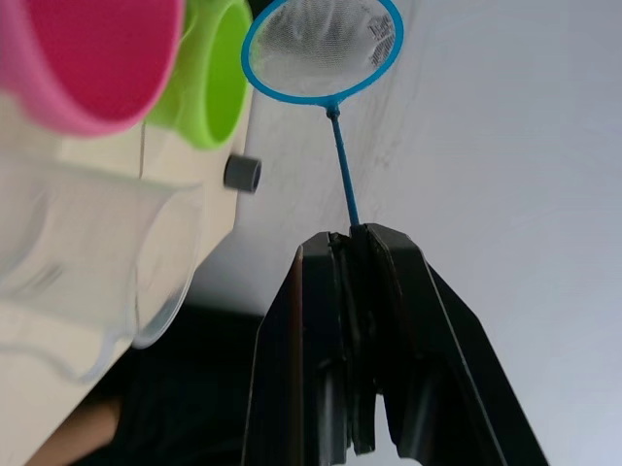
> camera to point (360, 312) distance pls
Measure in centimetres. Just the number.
6.9
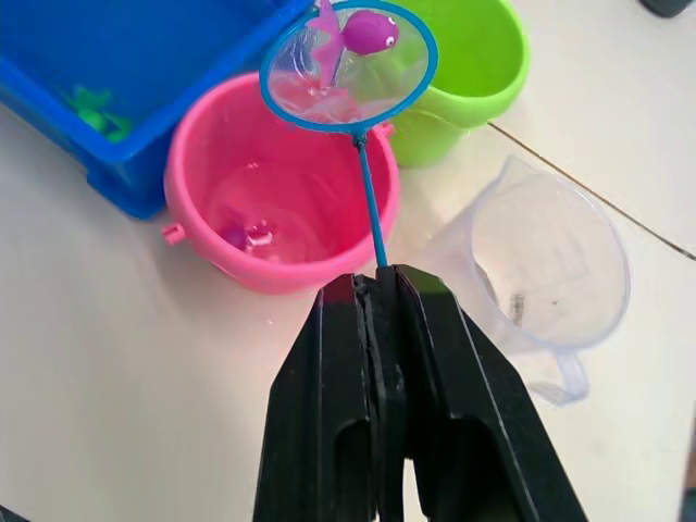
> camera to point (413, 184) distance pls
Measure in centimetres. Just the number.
31.8
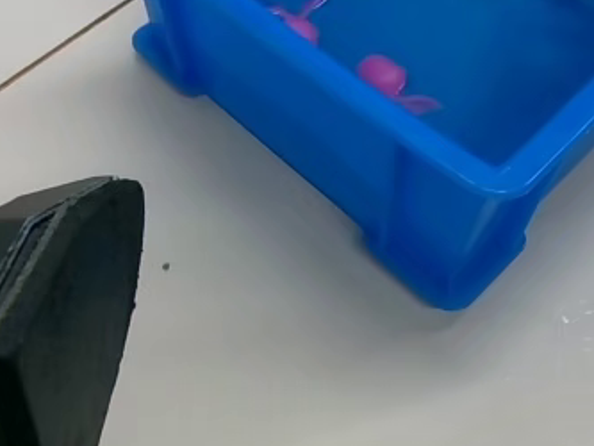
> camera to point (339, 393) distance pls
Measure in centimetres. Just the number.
22.8
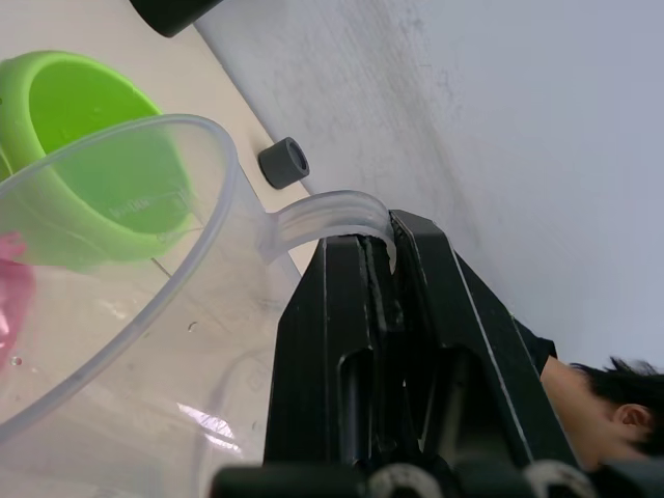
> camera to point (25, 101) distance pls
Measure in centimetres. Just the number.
15.7
